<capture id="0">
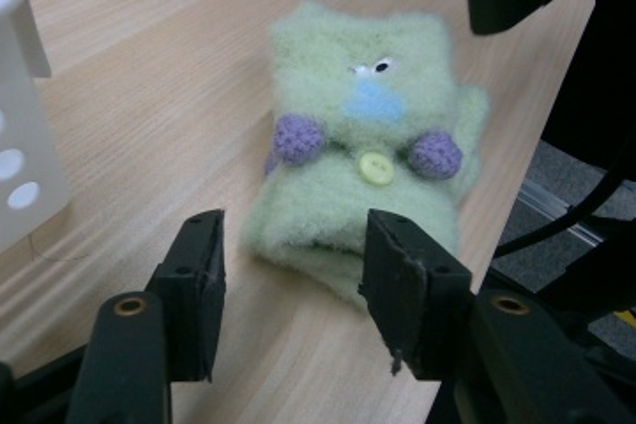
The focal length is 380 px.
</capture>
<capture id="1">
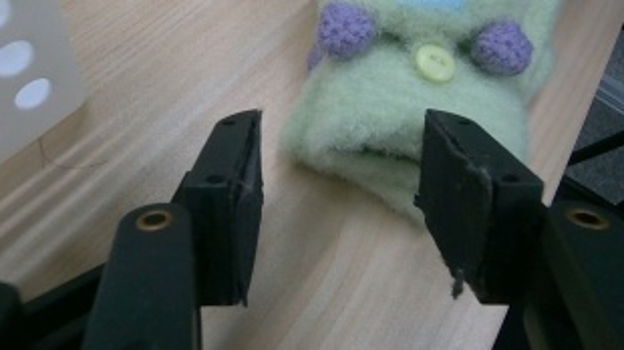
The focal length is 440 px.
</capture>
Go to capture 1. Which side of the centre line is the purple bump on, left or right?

Right

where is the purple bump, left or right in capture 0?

Right

